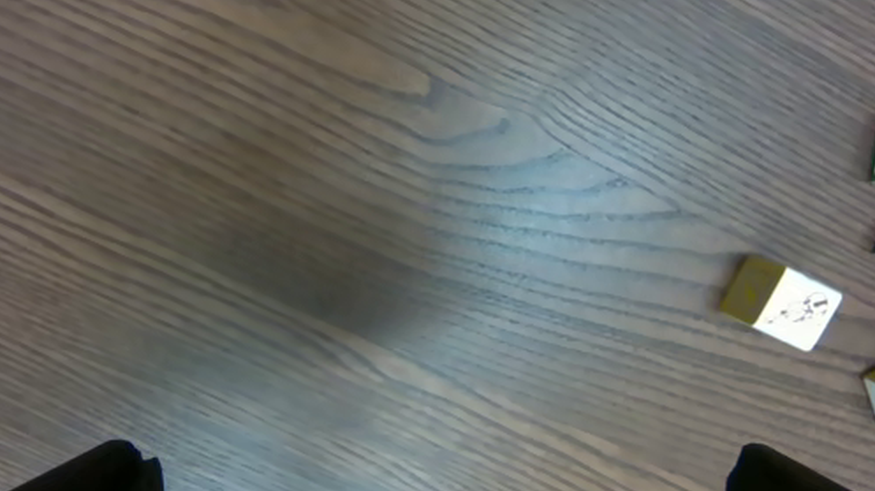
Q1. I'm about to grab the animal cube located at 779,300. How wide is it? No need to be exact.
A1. 3cm, roughly.

